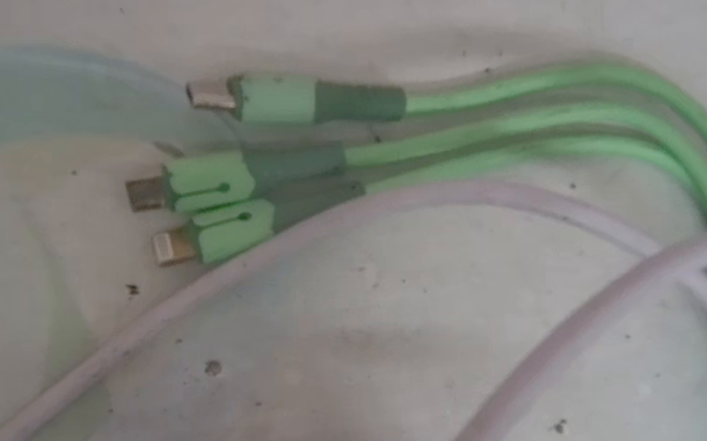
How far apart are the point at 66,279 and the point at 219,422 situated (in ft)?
0.118

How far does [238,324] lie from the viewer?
111 mm

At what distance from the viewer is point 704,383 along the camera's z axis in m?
0.136

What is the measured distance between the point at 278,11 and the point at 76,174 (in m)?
0.046

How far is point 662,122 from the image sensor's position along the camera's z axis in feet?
0.438

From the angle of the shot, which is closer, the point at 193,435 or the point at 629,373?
the point at 193,435

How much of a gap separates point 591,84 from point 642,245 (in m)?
0.033

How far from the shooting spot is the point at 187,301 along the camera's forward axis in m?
0.109

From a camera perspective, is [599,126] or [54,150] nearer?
[54,150]

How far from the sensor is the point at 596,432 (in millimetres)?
128

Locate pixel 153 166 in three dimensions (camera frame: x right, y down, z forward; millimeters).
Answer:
(-36, -8, 110)

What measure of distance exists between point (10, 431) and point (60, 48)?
0.062 metres

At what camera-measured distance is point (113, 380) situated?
10.5cm

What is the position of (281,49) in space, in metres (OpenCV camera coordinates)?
(-0.014, -0.029, 0.118)

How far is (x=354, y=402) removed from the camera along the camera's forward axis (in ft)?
0.379

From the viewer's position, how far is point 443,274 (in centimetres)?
12.2

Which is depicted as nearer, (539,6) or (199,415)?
(199,415)

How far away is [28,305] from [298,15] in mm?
69

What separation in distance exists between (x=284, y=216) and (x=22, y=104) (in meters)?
0.048

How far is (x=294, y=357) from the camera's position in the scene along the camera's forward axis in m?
0.113

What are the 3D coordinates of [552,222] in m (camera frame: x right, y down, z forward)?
(0.040, 0.001, 0.129)
